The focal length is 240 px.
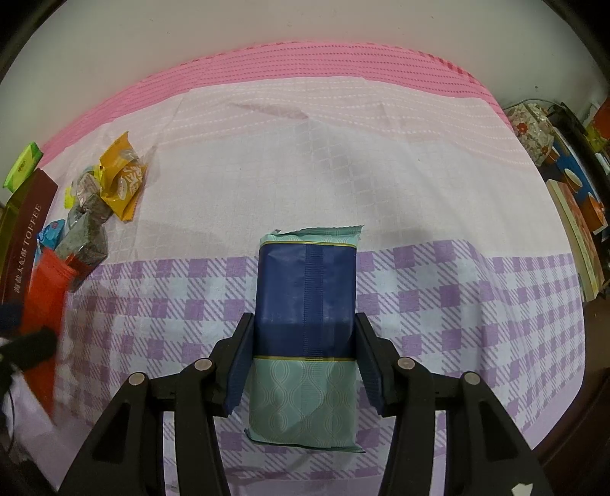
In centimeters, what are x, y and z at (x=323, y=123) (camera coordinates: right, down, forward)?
(1.8, -12.2, 18.4)

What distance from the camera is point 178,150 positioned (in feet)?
0.585

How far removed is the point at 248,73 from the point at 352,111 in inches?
6.55

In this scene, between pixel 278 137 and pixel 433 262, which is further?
pixel 278 137

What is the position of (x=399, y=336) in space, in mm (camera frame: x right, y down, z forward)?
(53, 42, 118)

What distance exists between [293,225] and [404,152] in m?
0.118

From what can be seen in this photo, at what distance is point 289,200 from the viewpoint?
15.3 cm

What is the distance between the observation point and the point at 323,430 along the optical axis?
9.1 cm

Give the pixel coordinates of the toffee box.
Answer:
(27, 237)

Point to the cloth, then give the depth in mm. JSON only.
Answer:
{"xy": [457, 305], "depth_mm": 112}

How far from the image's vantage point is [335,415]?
0.094 metres

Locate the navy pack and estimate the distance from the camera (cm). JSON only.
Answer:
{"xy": [305, 298], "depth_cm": 11.2}

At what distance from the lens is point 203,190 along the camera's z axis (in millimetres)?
159

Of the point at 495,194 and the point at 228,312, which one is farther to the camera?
the point at 495,194

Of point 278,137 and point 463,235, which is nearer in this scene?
point 463,235

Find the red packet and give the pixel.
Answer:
[45,298]

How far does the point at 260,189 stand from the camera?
15.7 cm

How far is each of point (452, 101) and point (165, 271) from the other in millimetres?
383

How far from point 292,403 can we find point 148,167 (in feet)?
0.727

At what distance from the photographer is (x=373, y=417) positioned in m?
0.102

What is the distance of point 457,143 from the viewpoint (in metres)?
0.183
